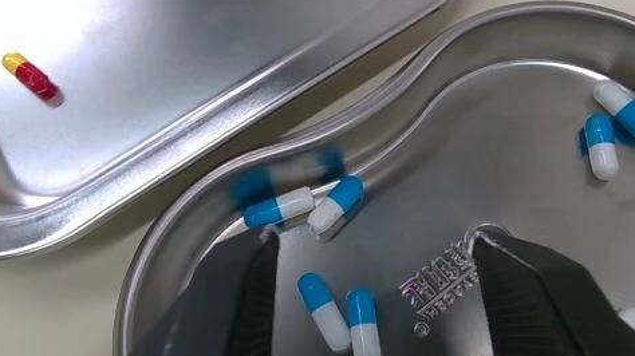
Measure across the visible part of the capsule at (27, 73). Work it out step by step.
Physical size ~ 2.2 cm
Endpoints: (6, 55), (54, 96)
Apparent size = sqrt((54 - 6)**2 + (96 - 55)**2) = 63 px
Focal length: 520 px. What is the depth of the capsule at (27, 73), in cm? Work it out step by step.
Distance = focal length * physical size / apparent size = 520 * 2.2 / 63 = 18.2 cm
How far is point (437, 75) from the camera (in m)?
0.16
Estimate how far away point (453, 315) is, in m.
0.14
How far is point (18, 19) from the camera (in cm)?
19.9
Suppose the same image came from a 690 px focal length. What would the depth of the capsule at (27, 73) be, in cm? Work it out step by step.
Distance = focal length * physical size / apparent size = 690 * 2.2 / 63 = 24.1 cm
